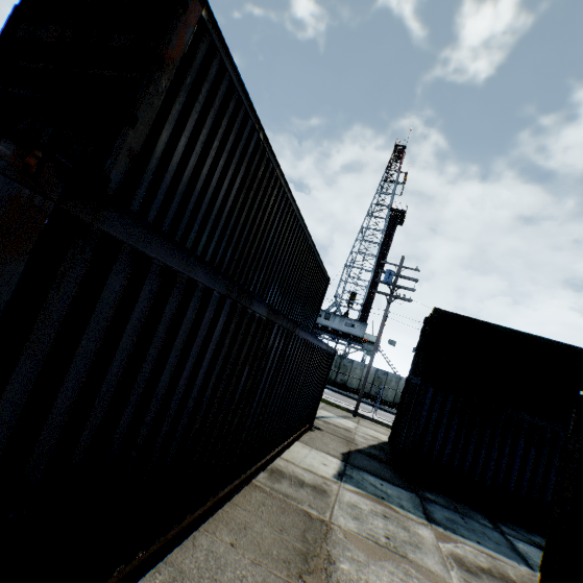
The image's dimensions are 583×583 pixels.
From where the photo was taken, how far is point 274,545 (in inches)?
175

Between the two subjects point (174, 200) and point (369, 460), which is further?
point (369, 460)

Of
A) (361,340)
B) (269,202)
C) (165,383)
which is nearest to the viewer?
(165,383)

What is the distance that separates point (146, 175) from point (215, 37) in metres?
2.03

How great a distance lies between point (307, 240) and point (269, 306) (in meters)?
6.09

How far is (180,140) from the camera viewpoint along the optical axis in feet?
13.7

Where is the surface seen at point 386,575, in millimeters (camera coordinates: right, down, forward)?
(1337, 4003, 4688)

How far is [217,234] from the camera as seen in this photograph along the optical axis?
552 cm

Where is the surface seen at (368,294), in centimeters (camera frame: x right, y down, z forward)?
(1046, 38, 4560)

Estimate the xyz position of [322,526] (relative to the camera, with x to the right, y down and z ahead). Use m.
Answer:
(0.51, 3.83, 5.42)

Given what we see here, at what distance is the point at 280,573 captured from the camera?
12.9 ft

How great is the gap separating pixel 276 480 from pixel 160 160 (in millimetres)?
6049

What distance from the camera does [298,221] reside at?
29.9 feet

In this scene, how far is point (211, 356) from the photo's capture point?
3.37 m

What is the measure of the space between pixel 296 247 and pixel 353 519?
6533mm

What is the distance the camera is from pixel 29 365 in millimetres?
1615

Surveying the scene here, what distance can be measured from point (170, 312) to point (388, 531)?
242 inches

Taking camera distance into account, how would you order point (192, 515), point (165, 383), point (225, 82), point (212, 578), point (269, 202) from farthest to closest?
1. point (269, 202)
2. point (225, 82)
3. point (192, 515)
4. point (212, 578)
5. point (165, 383)

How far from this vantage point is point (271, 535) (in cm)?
465

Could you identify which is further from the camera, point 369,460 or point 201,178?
point 369,460

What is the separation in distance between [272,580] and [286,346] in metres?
3.24

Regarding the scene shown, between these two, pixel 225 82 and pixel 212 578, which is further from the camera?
pixel 225 82

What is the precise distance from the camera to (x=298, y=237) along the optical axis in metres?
9.54
